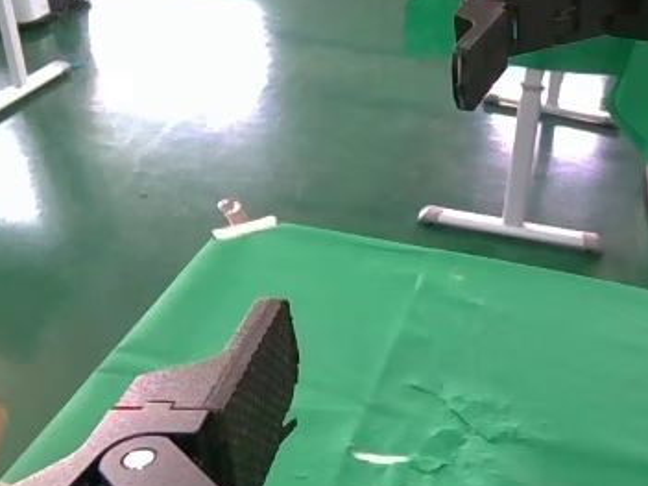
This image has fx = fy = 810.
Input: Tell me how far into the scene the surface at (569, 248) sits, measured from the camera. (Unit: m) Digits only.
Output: 2.13
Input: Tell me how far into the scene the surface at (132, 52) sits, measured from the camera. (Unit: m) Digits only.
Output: 3.35
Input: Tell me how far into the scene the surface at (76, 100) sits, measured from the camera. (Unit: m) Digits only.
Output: 2.97
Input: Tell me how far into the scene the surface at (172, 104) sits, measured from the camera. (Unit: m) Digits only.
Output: 2.95
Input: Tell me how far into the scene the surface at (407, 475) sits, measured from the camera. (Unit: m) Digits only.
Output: 0.64
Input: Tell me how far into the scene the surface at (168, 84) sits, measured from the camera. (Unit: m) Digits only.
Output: 3.09
